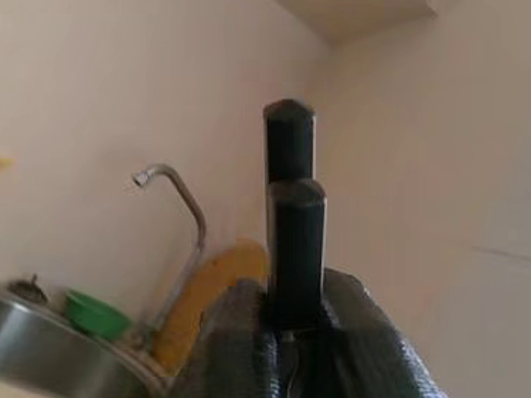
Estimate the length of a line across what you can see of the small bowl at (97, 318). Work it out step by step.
Physical span ≈ 10.9 cm
Edge pixels: (67, 304), (123, 331)
Apparent span = √((123 - 67)² + (331 - 304)²) = 62 px
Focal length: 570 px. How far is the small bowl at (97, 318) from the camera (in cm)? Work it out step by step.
Distance = focal length × physical span / apparent span = 570 × 10.9 / 62 = 100.2 cm
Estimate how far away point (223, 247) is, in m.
1.119
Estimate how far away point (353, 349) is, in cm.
7.1
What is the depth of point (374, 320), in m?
0.078
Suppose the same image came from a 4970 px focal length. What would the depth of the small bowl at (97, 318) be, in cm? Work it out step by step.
Distance = focal length × physical span / apparent span = 4970 × 10.9 / 62 = 873.8 cm
